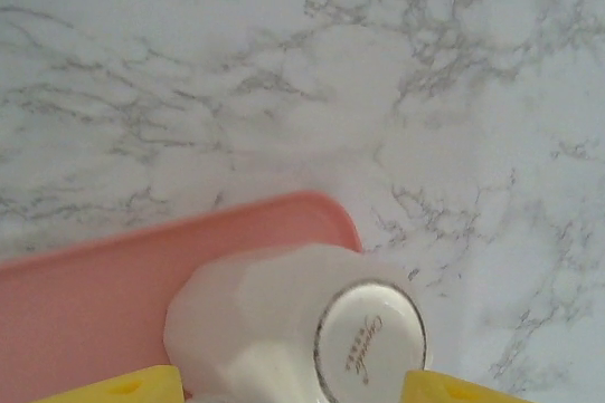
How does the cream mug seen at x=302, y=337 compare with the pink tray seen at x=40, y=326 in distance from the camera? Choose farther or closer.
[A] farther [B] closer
B
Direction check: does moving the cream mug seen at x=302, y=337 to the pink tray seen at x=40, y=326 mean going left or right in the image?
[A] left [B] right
A
